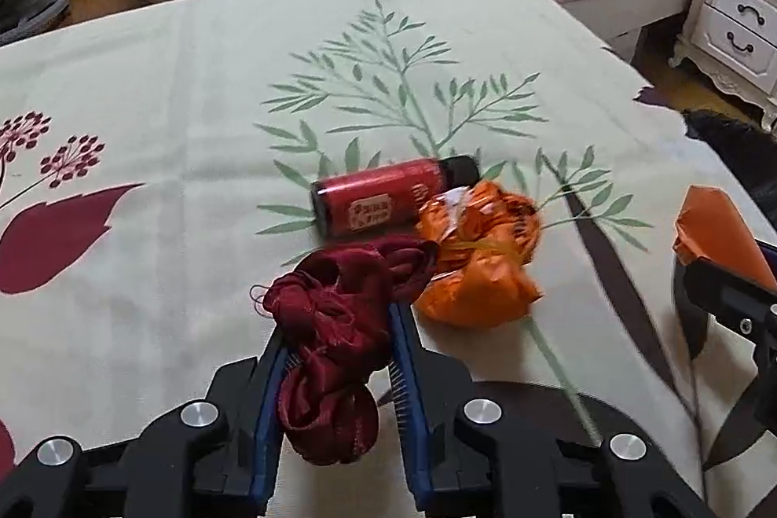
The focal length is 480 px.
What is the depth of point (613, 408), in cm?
14.4
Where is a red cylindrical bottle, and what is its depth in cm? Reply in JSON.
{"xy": [383, 197], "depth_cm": 18.8}
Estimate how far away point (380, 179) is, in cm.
19.0
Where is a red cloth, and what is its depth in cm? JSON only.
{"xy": [330, 307], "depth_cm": 10.6}
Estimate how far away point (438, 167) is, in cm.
19.7
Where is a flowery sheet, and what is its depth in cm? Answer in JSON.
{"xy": [33, 244], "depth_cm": 19.6}
